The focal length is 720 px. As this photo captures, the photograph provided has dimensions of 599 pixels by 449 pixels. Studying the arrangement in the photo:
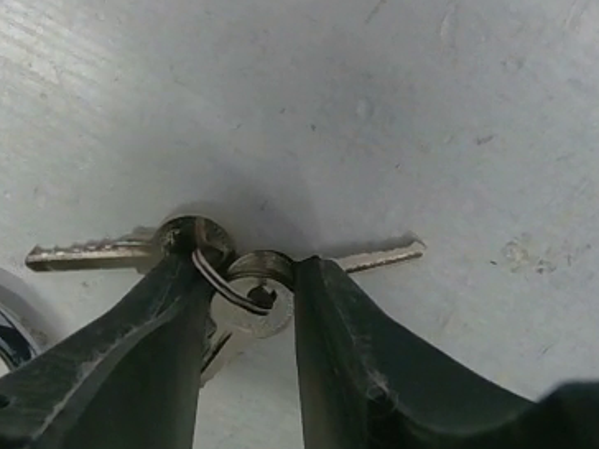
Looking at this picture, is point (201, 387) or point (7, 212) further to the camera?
point (201, 387)

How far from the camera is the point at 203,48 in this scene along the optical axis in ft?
0.433

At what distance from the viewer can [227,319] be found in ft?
0.513

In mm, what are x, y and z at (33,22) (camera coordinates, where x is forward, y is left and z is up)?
(127, 49, 37)

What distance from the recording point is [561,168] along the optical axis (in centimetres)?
15.1

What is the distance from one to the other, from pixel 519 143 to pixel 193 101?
2.61 inches

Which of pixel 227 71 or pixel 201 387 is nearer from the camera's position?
pixel 227 71

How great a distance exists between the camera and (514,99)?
0.468 ft

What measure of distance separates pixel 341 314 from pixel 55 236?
6.9 centimetres

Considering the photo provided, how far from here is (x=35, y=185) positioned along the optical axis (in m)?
0.141

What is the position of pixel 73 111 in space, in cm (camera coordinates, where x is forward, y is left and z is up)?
(13.5, 4.4, 2.2)

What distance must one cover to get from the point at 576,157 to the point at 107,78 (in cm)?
9.6

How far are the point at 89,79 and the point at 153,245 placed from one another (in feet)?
0.120

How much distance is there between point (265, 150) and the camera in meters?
0.142

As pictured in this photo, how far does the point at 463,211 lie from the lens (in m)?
0.153

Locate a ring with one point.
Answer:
[241,282]

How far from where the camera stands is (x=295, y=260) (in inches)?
6.08
